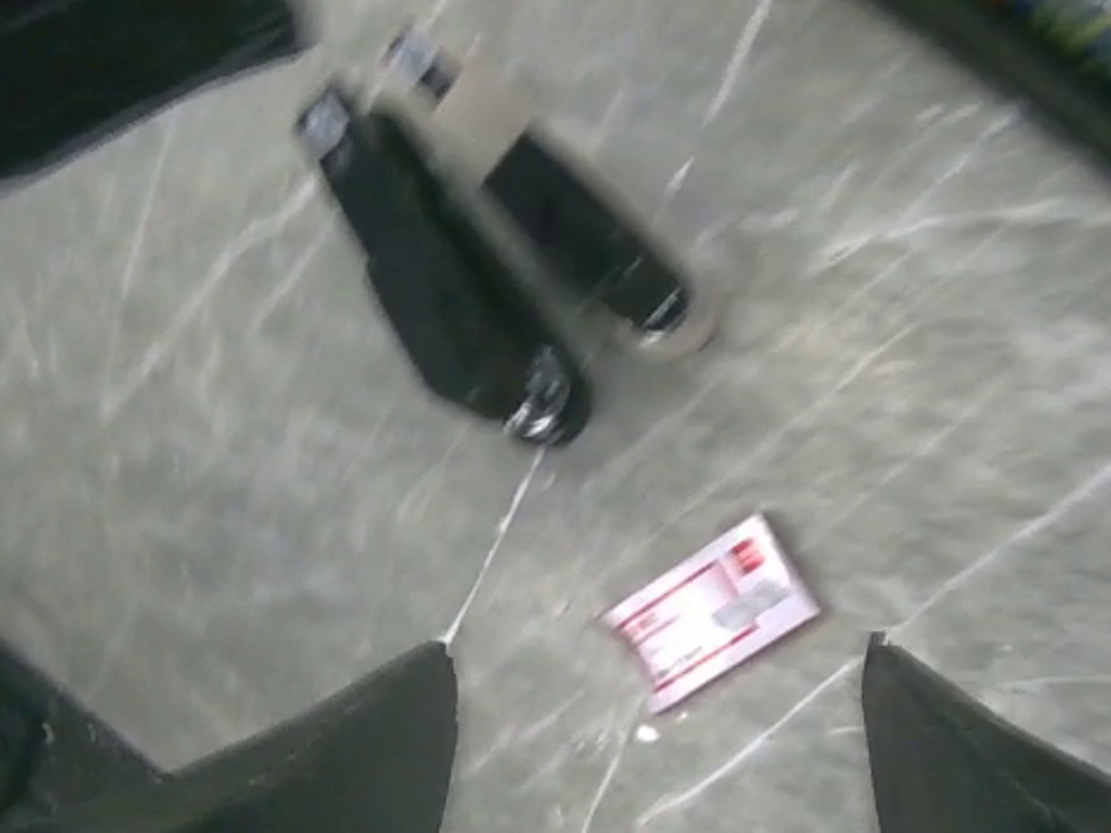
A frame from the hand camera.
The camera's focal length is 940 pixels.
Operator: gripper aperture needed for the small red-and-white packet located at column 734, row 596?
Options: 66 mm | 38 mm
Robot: 38 mm
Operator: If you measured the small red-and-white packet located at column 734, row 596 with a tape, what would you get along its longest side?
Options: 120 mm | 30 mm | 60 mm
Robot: 60 mm
